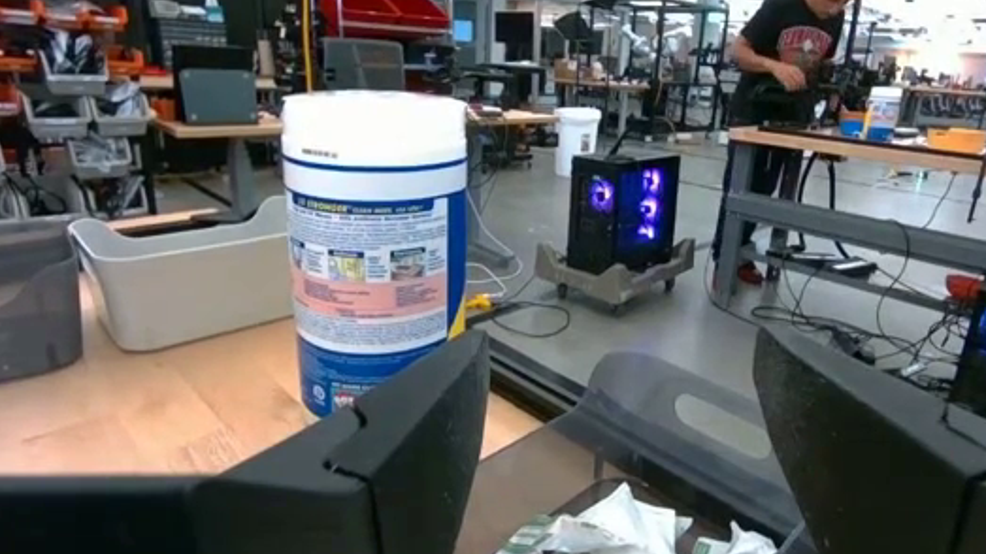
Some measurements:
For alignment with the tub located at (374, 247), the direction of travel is left.
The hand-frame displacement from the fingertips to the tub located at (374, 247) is 11.5 cm left, 6.7 cm down and 22.9 cm forward.
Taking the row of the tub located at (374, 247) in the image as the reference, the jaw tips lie below it.
